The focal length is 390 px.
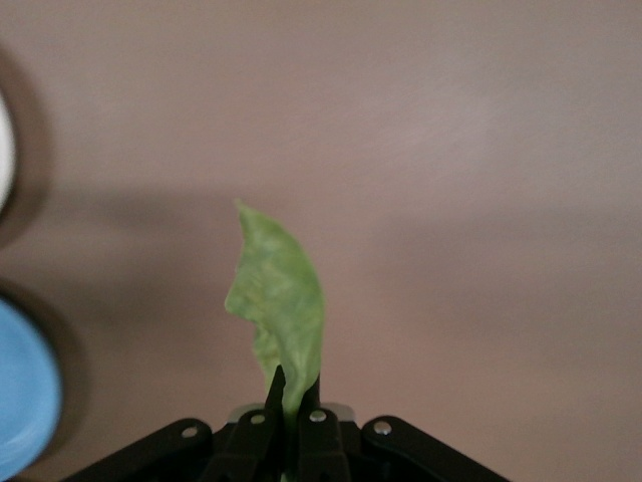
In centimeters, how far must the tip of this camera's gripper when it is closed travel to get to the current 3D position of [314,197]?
18.6

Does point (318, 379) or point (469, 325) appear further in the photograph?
point (469, 325)

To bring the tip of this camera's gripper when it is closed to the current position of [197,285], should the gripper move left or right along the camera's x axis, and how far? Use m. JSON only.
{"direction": "left", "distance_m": 0.097}

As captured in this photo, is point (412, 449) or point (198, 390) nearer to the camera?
point (412, 449)

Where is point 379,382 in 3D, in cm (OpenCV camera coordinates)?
(5.3, 13.1, 36.4)

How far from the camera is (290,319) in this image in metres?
0.141

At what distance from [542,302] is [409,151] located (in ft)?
0.627

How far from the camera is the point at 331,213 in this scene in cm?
32.7

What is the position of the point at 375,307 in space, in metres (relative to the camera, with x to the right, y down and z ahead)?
(0.047, 0.058, 0.348)

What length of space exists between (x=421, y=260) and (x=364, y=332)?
0.083 m

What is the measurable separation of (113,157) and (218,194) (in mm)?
85

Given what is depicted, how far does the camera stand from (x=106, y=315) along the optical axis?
0.331 meters

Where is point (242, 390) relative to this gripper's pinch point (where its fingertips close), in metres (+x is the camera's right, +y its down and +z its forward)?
(-0.064, 0.076, 0.192)

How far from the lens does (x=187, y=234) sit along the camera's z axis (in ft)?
1.055

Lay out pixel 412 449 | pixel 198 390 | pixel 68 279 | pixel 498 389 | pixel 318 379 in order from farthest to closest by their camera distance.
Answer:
pixel 498 389 → pixel 198 390 → pixel 68 279 → pixel 318 379 → pixel 412 449

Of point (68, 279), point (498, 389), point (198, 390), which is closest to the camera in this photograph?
point (68, 279)

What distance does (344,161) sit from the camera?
31.8 centimetres

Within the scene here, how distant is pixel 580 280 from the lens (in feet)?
1.173

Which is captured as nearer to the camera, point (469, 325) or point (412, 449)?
point (412, 449)

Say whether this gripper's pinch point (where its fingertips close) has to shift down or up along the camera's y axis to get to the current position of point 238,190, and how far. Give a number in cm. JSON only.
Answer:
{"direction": "up", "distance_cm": 10.2}

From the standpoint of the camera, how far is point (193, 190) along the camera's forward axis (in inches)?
12.36

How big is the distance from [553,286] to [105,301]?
399 mm

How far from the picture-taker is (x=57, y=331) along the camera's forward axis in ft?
1.086

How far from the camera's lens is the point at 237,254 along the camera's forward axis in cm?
32.8

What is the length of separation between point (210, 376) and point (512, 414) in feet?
0.974

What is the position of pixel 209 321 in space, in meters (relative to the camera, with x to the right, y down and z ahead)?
(-0.100, 0.069, 0.339)

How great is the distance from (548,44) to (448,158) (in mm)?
118
